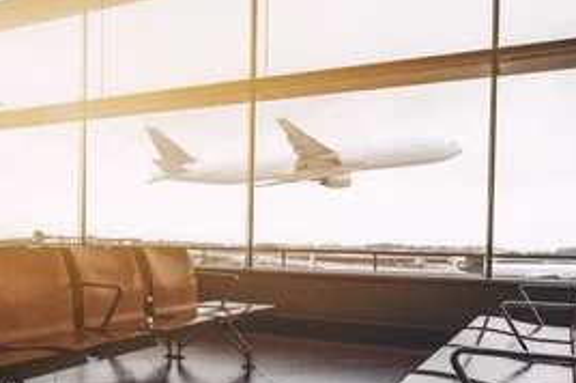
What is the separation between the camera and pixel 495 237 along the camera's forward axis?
504cm

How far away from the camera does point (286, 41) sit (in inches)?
235

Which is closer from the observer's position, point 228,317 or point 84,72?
point 228,317

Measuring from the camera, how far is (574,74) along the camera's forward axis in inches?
214

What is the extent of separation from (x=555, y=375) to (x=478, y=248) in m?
2.94

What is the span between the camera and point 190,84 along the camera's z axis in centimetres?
611

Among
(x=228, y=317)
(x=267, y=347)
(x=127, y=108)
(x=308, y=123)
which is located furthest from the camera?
(x=308, y=123)

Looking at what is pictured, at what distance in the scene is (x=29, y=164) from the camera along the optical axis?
24.0 ft

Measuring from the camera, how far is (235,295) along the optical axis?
19.8 ft

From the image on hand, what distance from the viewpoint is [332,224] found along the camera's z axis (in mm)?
8835

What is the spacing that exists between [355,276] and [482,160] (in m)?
1.46

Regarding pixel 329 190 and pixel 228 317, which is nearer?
pixel 228 317

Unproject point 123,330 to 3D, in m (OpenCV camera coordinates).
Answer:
(-0.98, 0.83, 3.30)

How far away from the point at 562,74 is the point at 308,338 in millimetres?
3234

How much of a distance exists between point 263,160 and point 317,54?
14.2 m

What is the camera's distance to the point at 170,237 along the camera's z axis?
788cm

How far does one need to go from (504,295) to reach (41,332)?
3.63 m

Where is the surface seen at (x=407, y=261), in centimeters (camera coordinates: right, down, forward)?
(150, 93, 760)

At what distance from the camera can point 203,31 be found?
21.4 ft

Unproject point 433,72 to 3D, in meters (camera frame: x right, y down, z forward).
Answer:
(1.25, -1.02, 5.45)

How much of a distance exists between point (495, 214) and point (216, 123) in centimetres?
333

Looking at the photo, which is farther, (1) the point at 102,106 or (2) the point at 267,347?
(1) the point at 102,106

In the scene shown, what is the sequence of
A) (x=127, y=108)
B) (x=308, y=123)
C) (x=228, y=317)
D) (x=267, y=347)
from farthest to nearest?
1. (x=308, y=123)
2. (x=127, y=108)
3. (x=267, y=347)
4. (x=228, y=317)
